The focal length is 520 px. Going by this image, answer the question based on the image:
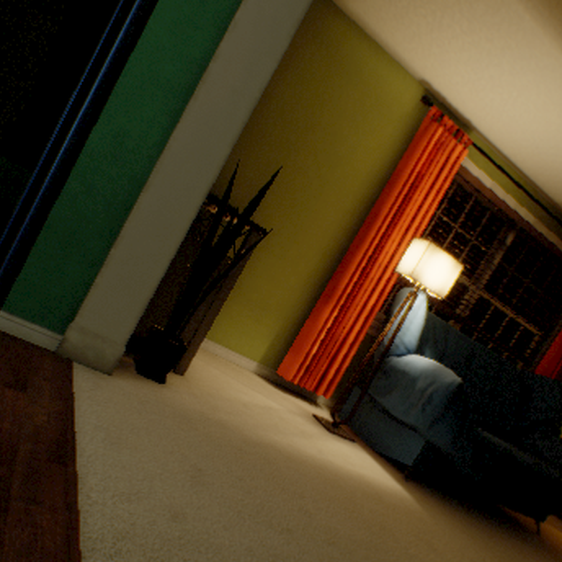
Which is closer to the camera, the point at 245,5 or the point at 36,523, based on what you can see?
the point at 36,523

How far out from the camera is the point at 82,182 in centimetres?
209

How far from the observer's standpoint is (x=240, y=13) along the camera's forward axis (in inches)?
85.3

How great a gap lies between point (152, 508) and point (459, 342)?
3.47 m

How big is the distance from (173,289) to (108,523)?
162cm

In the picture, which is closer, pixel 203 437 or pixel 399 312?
pixel 203 437

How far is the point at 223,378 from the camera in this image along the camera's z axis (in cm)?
333

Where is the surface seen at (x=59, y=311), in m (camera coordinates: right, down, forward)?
(-0.92, 0.13, 2.15)

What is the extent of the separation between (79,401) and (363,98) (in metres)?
3.02

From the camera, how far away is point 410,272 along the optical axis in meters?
3.51

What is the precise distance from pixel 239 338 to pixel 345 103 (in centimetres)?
187

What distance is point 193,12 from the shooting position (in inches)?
83.4

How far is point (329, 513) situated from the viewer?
6.83 feet

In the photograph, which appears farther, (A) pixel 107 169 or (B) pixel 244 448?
(B) pixel 244 448

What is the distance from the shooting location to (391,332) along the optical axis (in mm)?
3792

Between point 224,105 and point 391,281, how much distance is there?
2319mm

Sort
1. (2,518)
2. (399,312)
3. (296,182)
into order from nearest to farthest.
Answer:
(2,518) < (399,312) < (296,182)

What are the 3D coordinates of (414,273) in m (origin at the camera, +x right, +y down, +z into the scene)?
(0.87, -0.03, 3.50)

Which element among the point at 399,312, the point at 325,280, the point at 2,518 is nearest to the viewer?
the point at 2,518

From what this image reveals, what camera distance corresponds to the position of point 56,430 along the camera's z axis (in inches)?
60.7

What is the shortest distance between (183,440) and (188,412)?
35 centimetres

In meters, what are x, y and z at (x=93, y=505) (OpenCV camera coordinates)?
(-0.48, 0.58, 1.28)

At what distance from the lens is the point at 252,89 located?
2.24m
